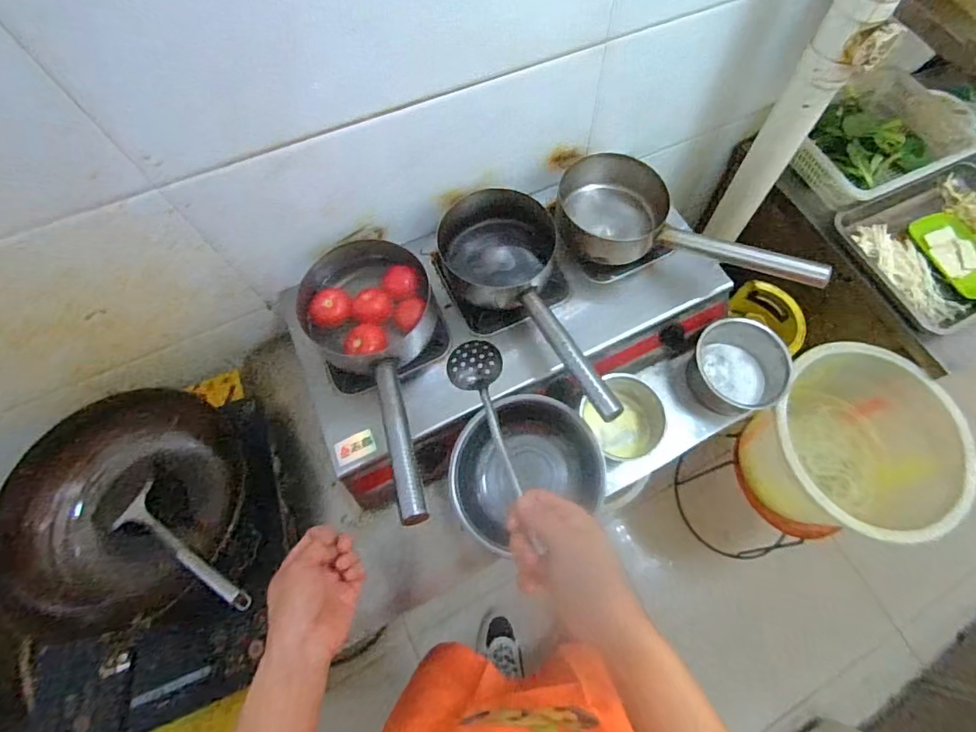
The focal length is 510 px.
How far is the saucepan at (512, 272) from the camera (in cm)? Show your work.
Edge pixels: (520, 192), (605, 419)
True size ≈ 36.6 cm
Apparent size = √((605 - 520)² + (419 - 192)²) = 242 px
Distance = focal length · true size / apparent size = 510 · 36.6 / 242 = 77.1 cm
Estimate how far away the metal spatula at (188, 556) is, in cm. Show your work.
Edge pixels: (129, 504), (251, 606)
True size ≈ 19.5 cm
Apparent size = √((251 - 129)² + (606 - 504)²) = 159 px
Distance = focal length · true size / apparent size = 510 · 19.5 / 159 = 62.5 cm
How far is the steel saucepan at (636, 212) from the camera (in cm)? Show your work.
Edge pixels: (564, 243), (831, 268)
True size ≈ 42.8 cm
Apparent size = √((831 - 564)² + (268 - 243)²) = 268 px
Distance = focal length · true size / apparent size = 510 · 42.8 / 268 = 81.4 cm
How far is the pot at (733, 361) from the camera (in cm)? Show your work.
Edge pixels: (687, 365), (792, 364)
True size ≈ 17.9 cm
Apparent size = √((792 - 687)² + (365 - 364)²) = 105 px
Distance = focal length · true size / apparent size = 510 · 17.9 / 105 = 86.9 cm
